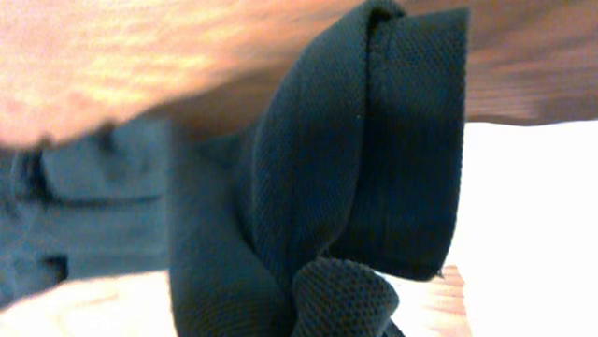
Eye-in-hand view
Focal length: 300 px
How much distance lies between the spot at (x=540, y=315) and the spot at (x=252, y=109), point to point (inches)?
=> 9.3 inches
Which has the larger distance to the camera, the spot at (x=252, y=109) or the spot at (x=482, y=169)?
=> The spot at (x=252, y=109)
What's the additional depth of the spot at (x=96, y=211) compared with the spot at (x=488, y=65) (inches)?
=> 3.4 inches
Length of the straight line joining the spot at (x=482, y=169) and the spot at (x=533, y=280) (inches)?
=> 3.0 inches
